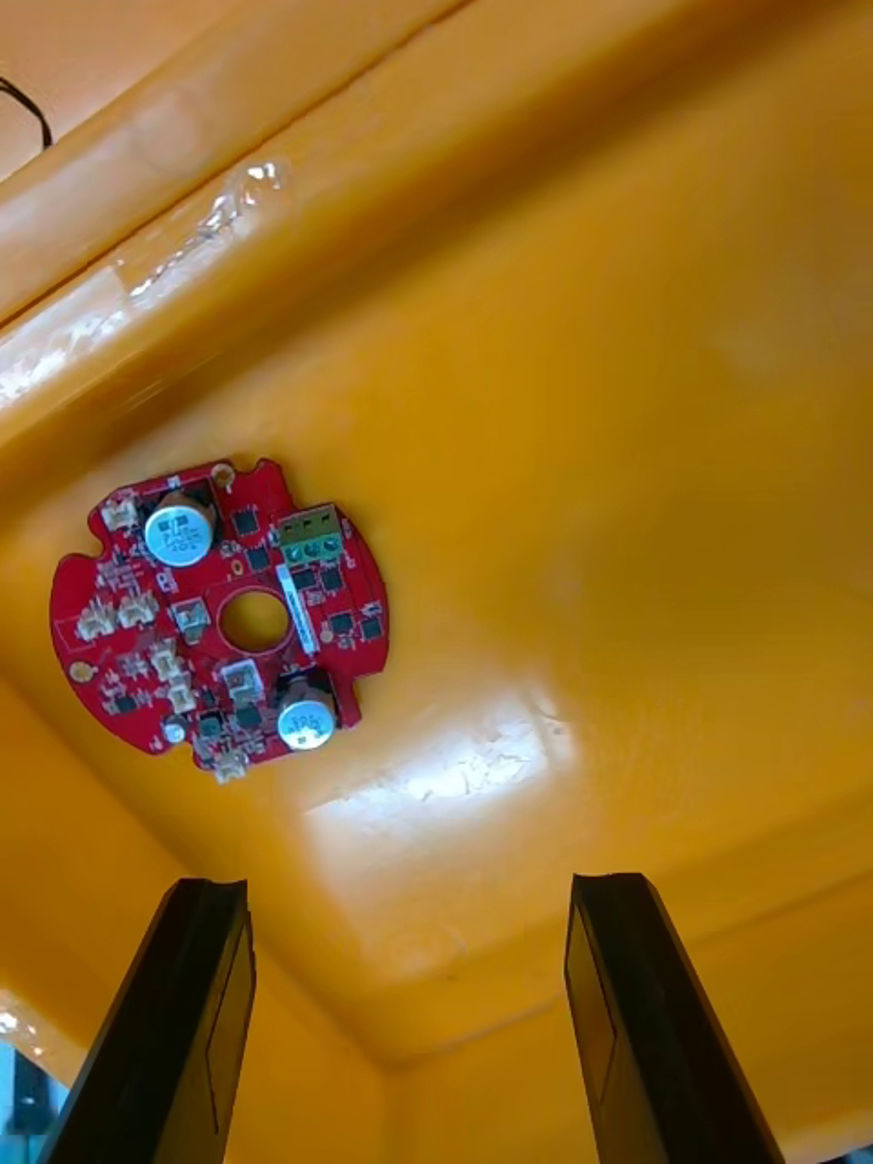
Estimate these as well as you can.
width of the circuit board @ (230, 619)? 9.0 centimeters
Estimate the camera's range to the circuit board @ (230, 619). 20.1 centimeters
